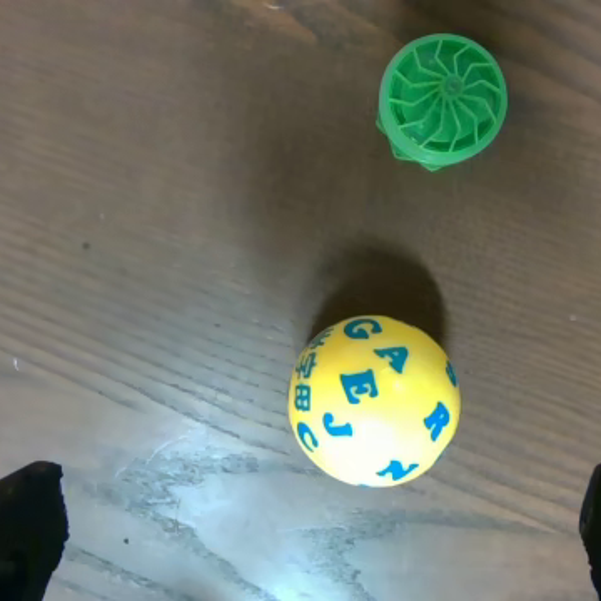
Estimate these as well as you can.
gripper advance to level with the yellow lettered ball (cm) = 7.9
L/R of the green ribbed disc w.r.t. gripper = right
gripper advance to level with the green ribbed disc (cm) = 16.0
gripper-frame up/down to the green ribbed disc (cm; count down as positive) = -4.9
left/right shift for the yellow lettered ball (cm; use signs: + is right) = 2.0
